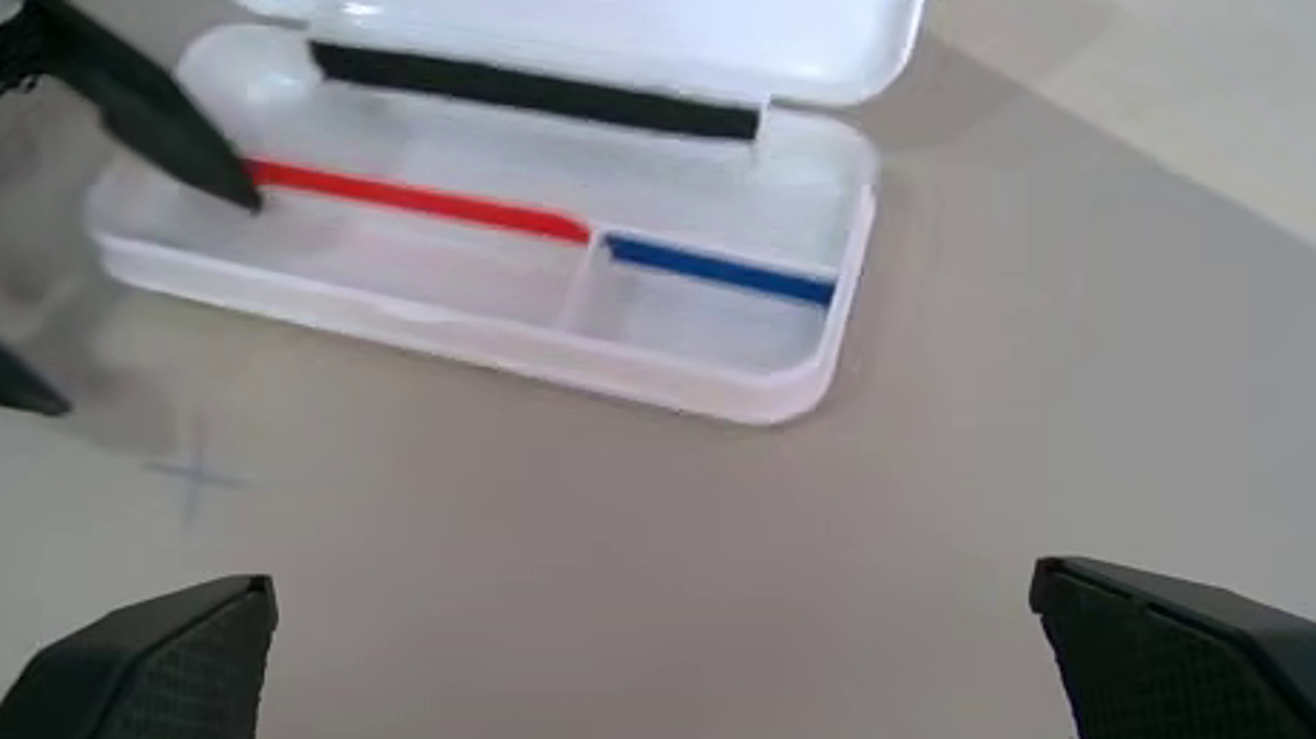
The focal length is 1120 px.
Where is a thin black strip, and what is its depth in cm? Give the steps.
Location: (382, 69)
Edge pixels: (314, 57), (758, 127)
Apparent size = sqrt((758 - 314)^2 + (127 - 57)^2) = 449 px
True size ≈ 13.0 cm
Distance = focal length * true size / apparent size = 1120 * 13.0 / 449 = 32.4 cm
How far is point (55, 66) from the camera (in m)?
0.288
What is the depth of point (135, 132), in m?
0.295
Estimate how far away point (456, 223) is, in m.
0.301
